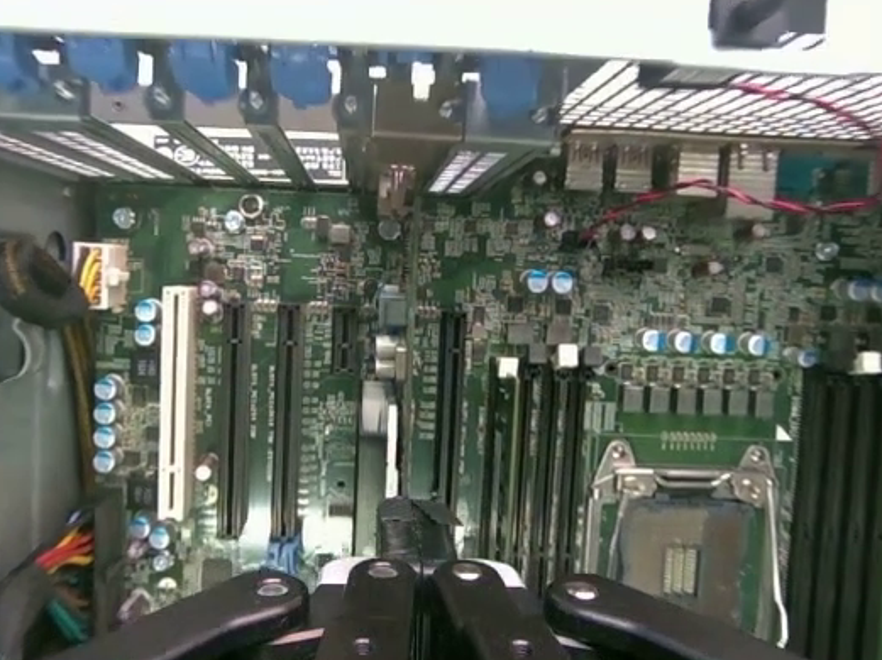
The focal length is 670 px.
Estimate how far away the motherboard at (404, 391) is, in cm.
25.9
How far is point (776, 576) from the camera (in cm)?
26.0
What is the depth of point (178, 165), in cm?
21.0
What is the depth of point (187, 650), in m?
0.085
